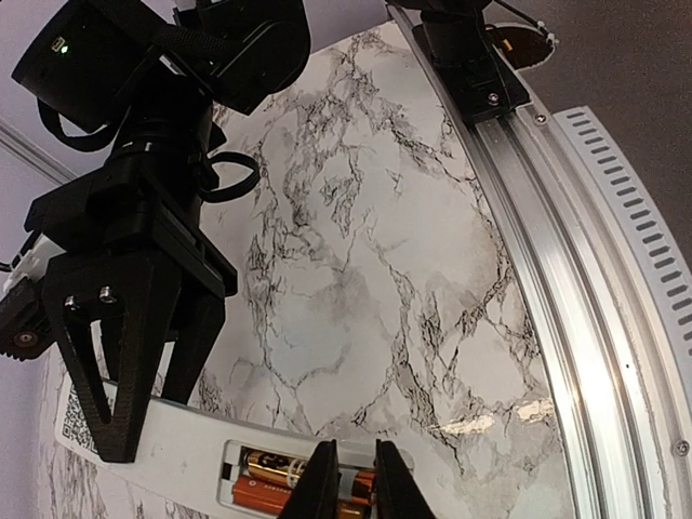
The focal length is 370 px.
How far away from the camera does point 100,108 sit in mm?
137

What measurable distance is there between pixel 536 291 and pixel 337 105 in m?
0.295

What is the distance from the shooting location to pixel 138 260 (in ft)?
0.374

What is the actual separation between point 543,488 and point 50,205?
0.949ft

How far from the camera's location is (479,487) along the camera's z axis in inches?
7.42

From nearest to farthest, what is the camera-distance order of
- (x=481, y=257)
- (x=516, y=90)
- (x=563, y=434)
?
1. (x=563, y=434)
2. (x=481, y=257)
3. (x=516, y=90)

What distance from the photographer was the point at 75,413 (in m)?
0.114

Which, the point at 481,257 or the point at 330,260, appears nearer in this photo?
the point at 481,257

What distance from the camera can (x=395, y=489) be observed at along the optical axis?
6.7 cm

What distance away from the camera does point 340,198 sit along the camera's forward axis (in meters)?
0.327

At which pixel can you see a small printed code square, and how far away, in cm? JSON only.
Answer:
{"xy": [77, 420], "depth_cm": 11.3}

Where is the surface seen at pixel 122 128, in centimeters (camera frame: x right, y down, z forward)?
(-12.4, -7.5, 16.1)

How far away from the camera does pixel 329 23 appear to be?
46.0cm

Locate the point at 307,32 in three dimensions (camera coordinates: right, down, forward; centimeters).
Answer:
(-2.5, -12.8, 17.0)

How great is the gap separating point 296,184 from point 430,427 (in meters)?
0.257

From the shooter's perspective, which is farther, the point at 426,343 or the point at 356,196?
the point at 356,196

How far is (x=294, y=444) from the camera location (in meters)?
0.103

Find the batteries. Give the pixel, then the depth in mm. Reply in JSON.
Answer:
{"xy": [276, 473], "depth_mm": 101}

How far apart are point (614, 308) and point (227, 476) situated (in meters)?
0.237

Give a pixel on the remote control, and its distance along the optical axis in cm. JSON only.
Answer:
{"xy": [178, 441], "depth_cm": 10.7}

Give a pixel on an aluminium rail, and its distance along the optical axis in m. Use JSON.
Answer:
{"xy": [561, 216], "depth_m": 0.236}
